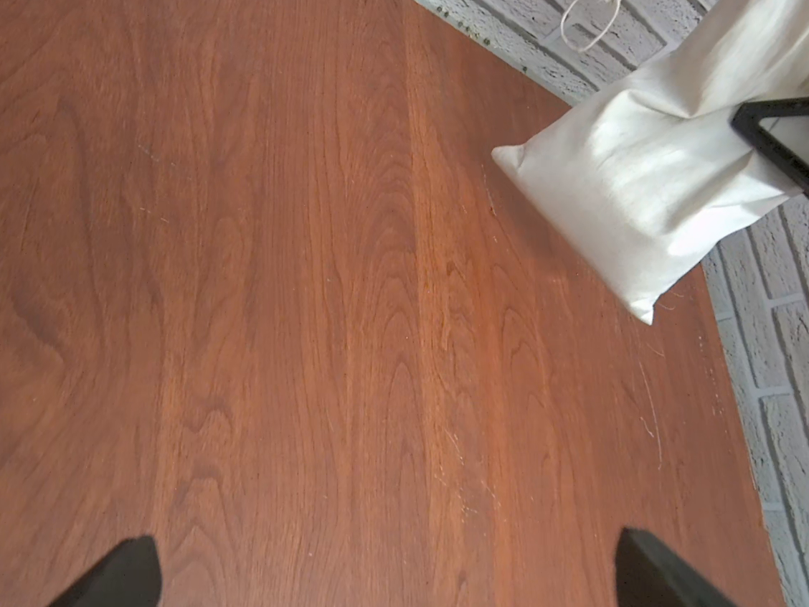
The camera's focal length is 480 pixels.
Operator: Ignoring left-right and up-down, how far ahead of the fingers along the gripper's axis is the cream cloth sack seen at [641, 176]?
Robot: 28.3cm
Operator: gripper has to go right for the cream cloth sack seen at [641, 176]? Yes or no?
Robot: yes
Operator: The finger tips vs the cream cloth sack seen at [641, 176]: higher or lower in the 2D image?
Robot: lower
